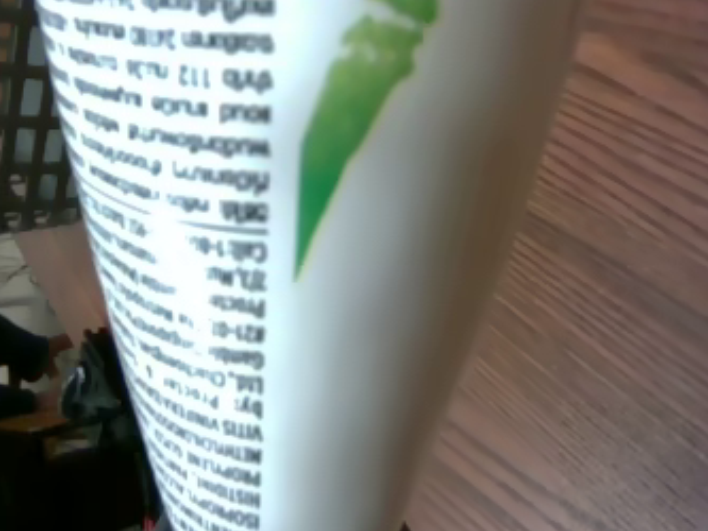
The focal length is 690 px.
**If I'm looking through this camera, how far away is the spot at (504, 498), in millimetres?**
315

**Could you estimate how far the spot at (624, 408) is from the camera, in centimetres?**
27.6

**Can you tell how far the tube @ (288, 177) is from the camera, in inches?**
2.1

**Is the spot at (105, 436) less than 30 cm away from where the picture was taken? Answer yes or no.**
No.

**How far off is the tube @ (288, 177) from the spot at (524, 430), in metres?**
0.276

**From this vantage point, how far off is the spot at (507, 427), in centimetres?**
31.3

